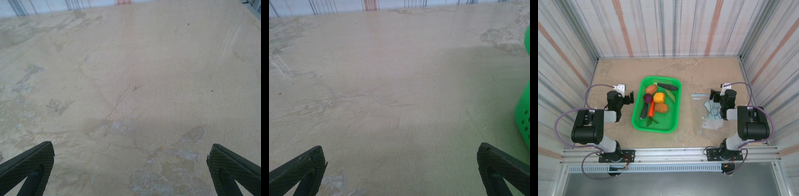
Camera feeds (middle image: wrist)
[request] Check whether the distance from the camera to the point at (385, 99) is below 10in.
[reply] yes
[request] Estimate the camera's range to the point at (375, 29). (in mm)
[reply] 310mm
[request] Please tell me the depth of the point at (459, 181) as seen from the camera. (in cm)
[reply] 14.2cm
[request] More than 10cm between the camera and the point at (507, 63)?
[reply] yes
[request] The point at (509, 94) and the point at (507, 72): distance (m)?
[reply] 0.042m
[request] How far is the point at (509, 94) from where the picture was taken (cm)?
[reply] 20.3cm
